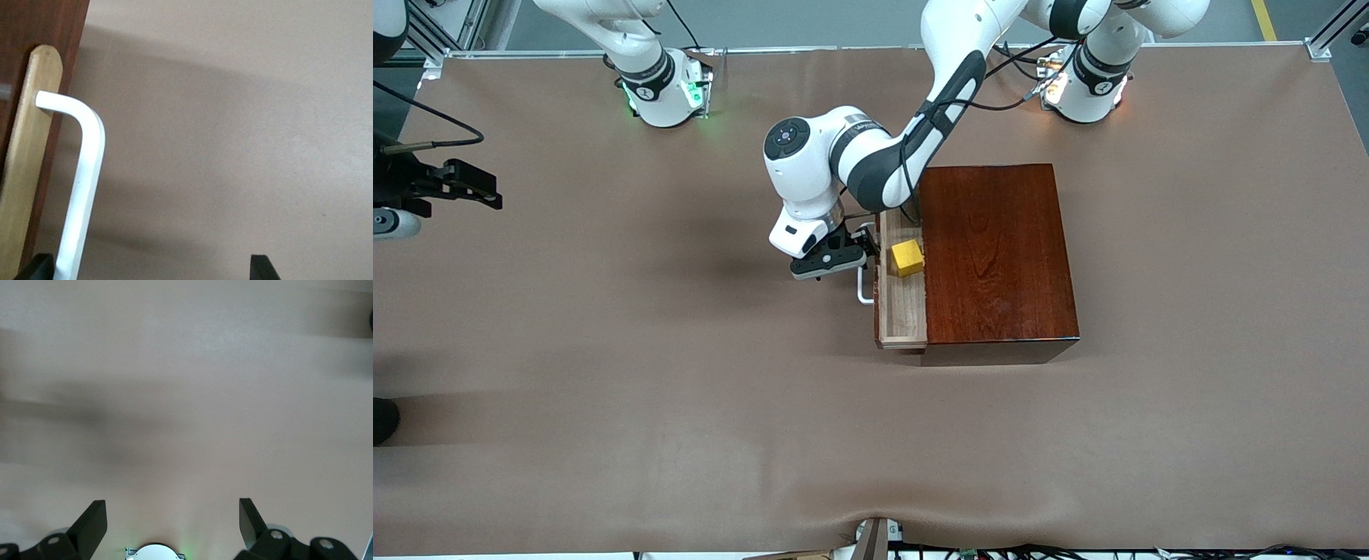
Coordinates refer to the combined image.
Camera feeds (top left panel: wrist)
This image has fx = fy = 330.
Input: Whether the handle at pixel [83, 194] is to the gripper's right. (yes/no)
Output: No.
